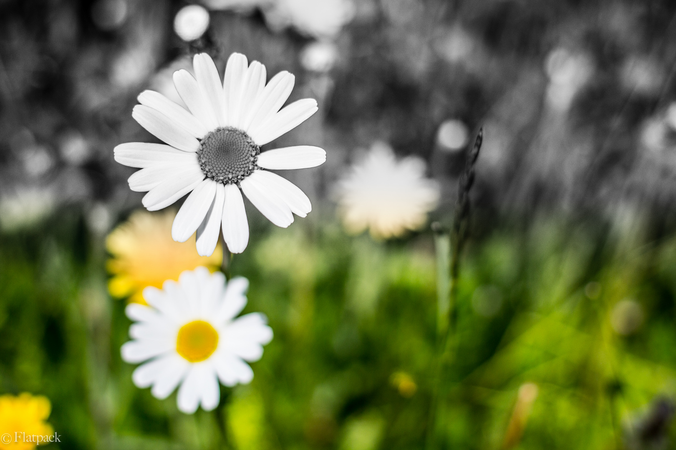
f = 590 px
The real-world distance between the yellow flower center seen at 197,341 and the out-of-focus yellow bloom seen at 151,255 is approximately 8 cm.
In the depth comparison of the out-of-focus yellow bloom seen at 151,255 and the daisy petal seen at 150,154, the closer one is the daisy petal.
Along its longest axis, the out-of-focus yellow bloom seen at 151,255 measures 4 cm.
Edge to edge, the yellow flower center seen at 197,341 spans 1 cm.
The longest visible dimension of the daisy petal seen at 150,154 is 2 cm.
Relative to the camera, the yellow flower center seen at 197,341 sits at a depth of 15 cm.
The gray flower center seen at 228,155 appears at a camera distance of 14 cm.
